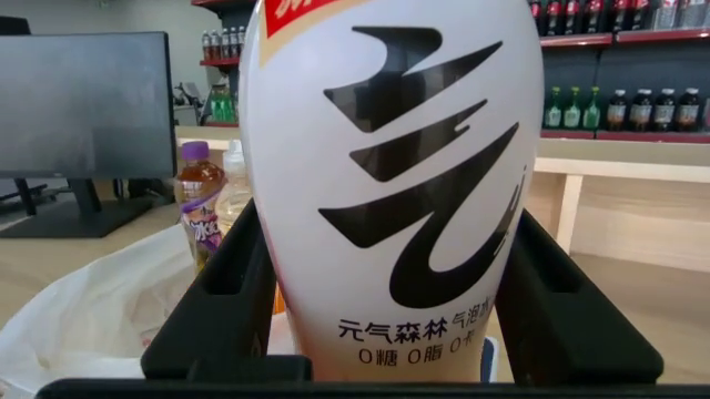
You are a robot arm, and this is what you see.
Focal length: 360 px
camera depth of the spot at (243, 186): 35 centimetres
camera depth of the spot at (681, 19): 143 centimetres
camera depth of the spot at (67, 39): 72 centimetres
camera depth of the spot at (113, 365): 33 centimetres
